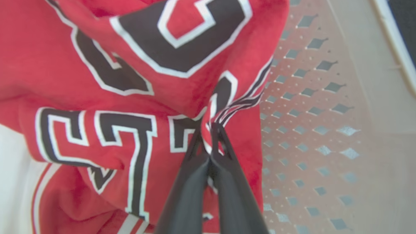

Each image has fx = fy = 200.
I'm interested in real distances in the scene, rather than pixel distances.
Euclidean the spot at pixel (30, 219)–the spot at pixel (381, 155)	22.3 cm
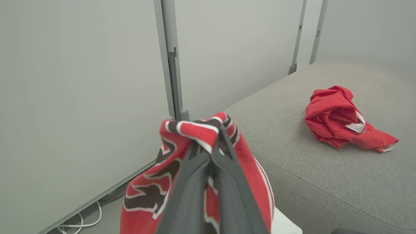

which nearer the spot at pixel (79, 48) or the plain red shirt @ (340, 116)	the plain red shirt @ (340, 116)
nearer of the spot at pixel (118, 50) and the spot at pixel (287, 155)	the spot at pixel (287, 155)
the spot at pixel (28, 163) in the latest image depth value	52.3 cm
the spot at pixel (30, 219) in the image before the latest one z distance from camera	14.4 cm
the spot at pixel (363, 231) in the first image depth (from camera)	8.6 cm
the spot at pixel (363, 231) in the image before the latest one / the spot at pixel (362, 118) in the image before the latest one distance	5.1 cm
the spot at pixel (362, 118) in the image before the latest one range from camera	9.2 cm
